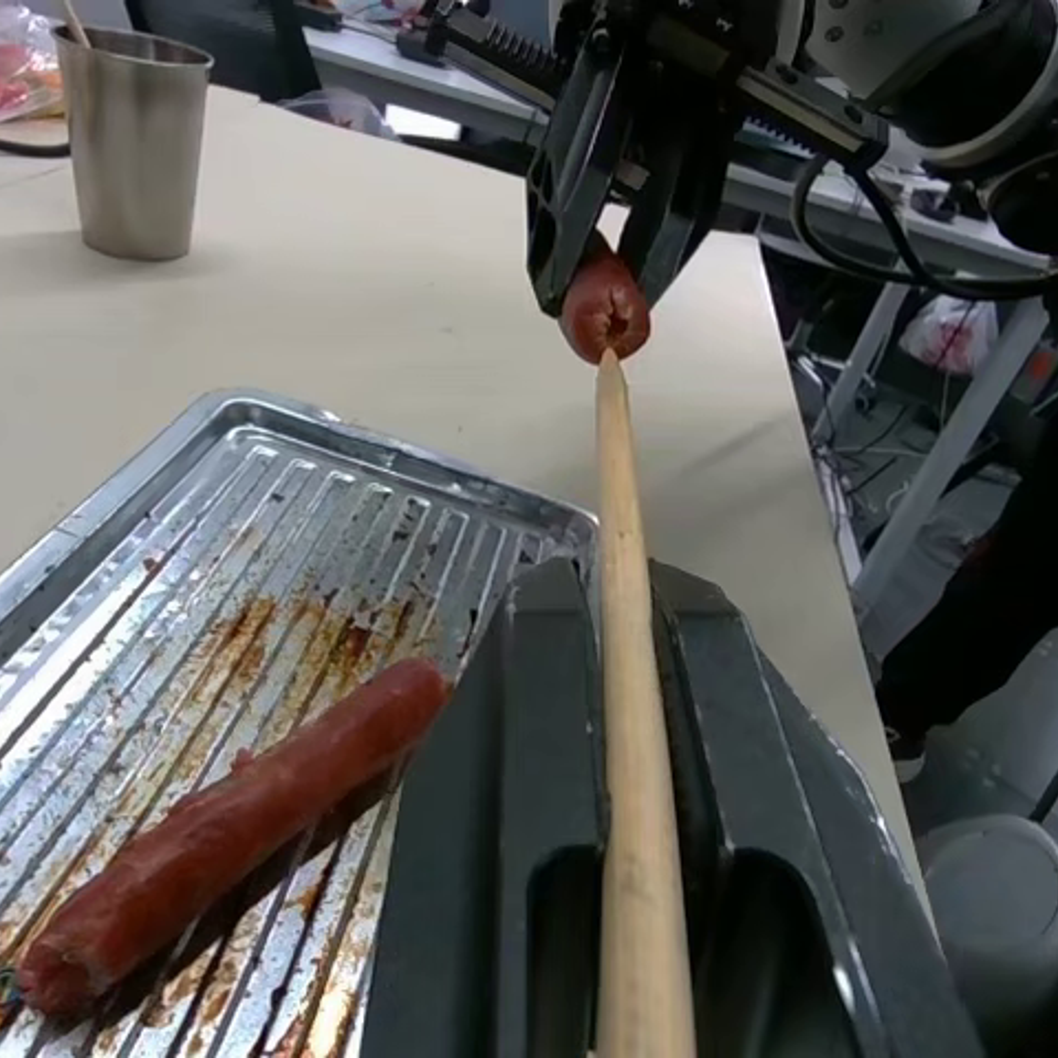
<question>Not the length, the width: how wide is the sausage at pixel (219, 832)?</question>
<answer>1.7 cm</answer>
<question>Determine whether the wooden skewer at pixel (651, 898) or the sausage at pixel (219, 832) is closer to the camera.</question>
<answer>the wooden skewer</answer>
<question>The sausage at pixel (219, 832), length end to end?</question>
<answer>9.5 cm</answer>
